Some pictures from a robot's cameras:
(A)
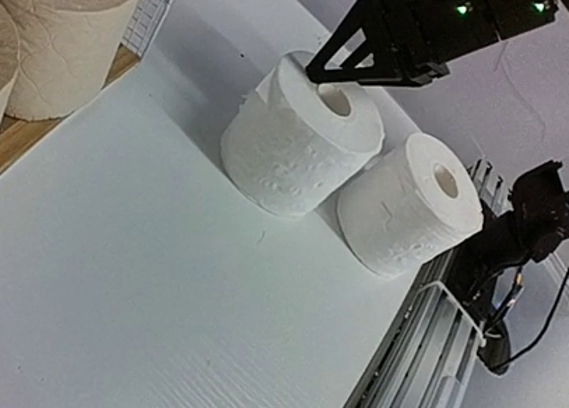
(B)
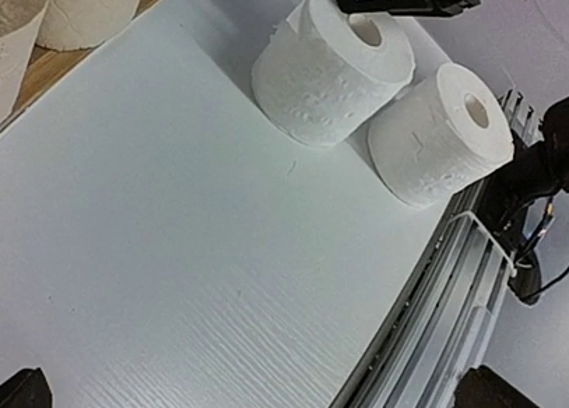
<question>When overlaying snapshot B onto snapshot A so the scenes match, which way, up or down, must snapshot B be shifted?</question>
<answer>Down.</answer>
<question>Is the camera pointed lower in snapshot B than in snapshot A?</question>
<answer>Yes.</answer>
